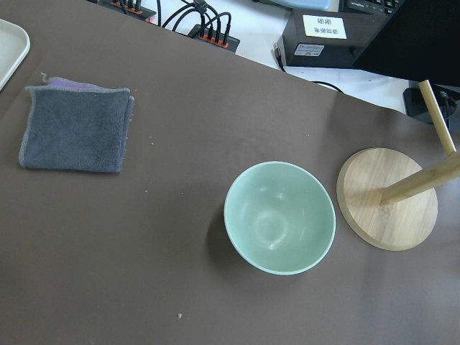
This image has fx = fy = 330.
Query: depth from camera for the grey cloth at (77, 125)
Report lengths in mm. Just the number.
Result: 439
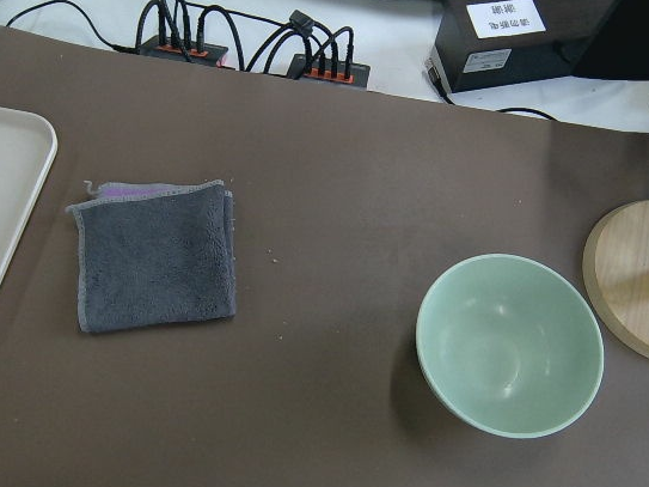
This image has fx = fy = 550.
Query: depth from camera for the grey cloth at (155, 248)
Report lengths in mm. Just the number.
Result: 460
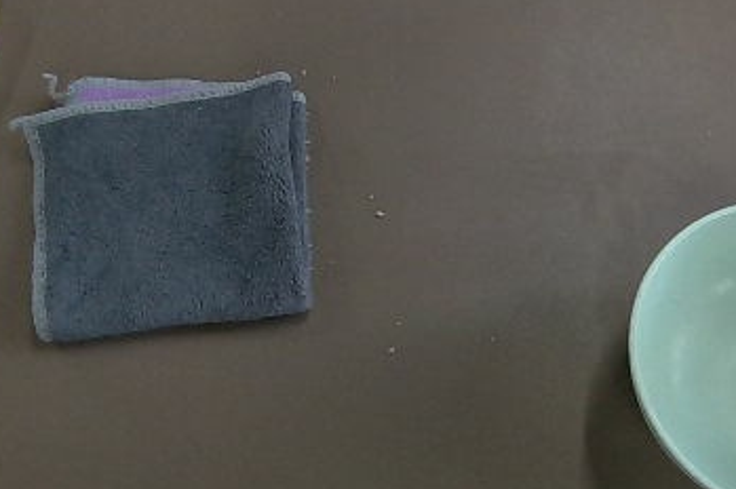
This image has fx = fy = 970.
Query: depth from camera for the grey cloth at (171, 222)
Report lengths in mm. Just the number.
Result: 454
